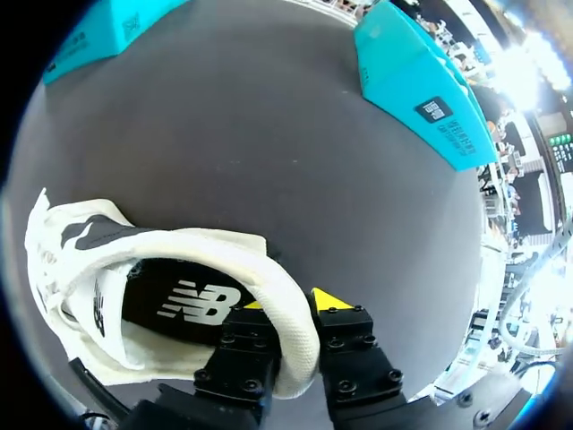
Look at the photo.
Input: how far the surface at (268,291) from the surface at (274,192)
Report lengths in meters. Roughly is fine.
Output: 0.12 m
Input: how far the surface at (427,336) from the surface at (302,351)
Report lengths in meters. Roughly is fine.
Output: 0.39 m
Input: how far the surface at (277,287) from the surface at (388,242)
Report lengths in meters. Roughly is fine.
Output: 0.20 m
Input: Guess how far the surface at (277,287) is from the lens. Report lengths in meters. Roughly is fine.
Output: 0.07 m
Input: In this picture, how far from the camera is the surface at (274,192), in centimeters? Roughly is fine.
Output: 17 cm
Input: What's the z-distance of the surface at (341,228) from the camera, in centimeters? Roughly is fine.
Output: 20 cm
